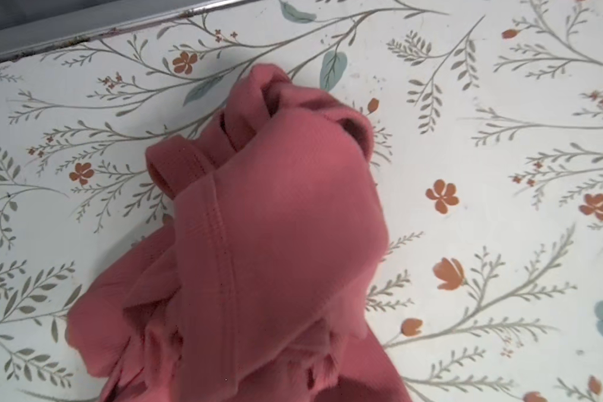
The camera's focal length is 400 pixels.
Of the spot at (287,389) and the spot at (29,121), the spot at (287,389) is higher.
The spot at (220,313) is 8.8 centimeters above the table.
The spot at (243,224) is 8.8 centimeters above the table.
